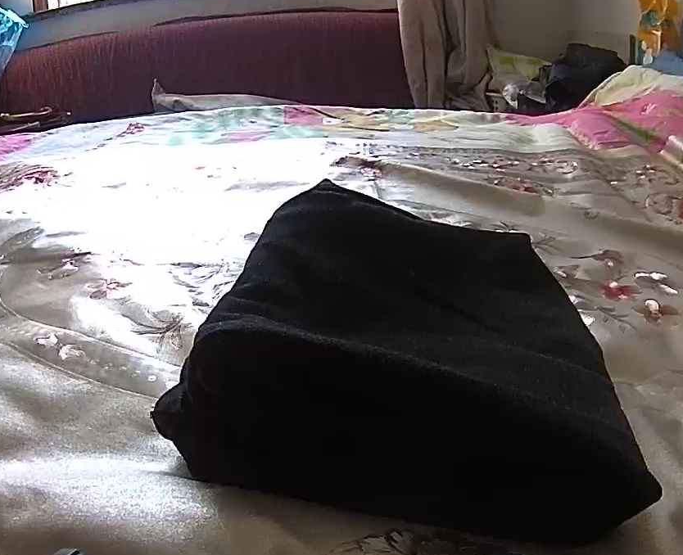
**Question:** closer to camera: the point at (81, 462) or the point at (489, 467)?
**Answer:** The point at (489, 467).

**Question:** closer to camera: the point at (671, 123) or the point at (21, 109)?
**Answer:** The point at (671, 123).

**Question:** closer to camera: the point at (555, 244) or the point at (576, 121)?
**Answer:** The point at (555, 244).

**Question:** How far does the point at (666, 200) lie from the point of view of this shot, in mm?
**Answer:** 774 mm.

